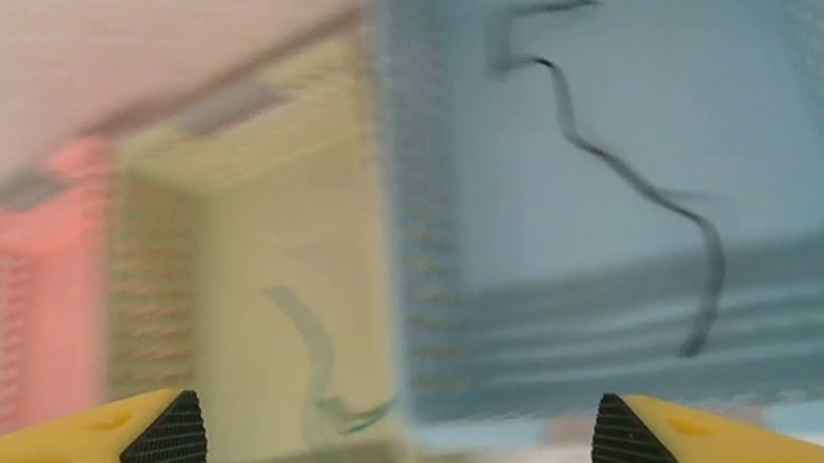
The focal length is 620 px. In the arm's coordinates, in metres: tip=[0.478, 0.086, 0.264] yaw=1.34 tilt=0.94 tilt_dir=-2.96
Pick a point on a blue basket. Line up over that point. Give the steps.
Blue basket: pixel (721, 66)
Where the gripper would land: (653, 428)
Offset right in the picture ~ 0.061 m
Offset up in the picture ~ 0.180 m
Picture right, in the arm's axes = (cos(yaw), sin(yaw)) = (cos(1.34), sin(1.34)) = (0.229, 0.973)
Picture up, in the arm's axes = (-sin(yaw), cos(yaw)) = (-0.973, 0.229)
Move = offset right * picture right + offset up * picture up = 0.061 * (0.229, 0.973) + 0.180 * (-0.973, 0.229) = (-0.161, 0.101) m
Target = tip + move = (0.478, 0.086) + (-0.161, 0.101) = (0.317, 0.187) m
Distance to move = sqrt((-0.161)**2 + 0.101**2) = 0.190 m
Already lined up (within 0.02 m)? 0.190 >= 0.02, so no
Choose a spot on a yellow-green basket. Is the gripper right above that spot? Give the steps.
Yellow-green basket: pixel (247, 289)
Where the gripper would land: (653, 428)
Offset right in the picture ~ -0.265 m
Offset up in the picture ~ 0.094 m
Picture right, in the arm's axes = (cos(yaw), sin(yaw)) = (cos(1.34), sin(1.34)) = (0.229, 0.973)
Picture up, in the arm's axes = (-sin(yaw), cos(yaw)) = (-0.973, 0.229)
Move = offset right * picture right + offset up * picture up = -0.265 * (0.229, 0.973) + 0.094 * (-0.973, 0.229) = (-0.152, -0.236) m
Target = tip + move = (0.478, 0.086) + (-0.152, -0.236) = (0.326, -0.150) m
Distance to move = sqrt((-0.152)**2 + (-0.236)**2) = 0.281 m
Lined up (within 0.02 m)? 0.281 >= 0.02, so no
